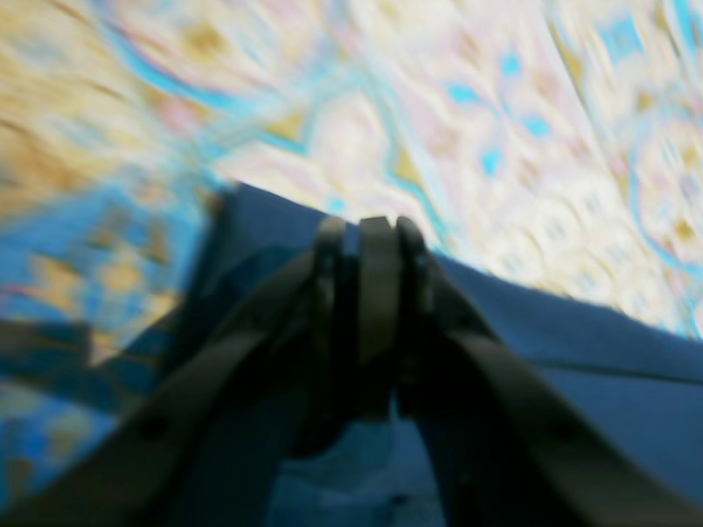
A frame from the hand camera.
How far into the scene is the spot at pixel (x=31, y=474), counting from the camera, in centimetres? Estimated at 13.5 cm.
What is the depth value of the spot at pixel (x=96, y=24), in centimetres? 15.5 cm.
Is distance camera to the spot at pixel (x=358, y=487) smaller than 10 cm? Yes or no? No
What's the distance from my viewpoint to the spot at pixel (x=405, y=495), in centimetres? Looks like 16.5 cm.
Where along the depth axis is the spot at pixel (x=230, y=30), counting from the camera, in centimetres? Looks like 16.9 cm.
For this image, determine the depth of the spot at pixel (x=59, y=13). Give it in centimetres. It's roughly 15.2 cm from the lens.
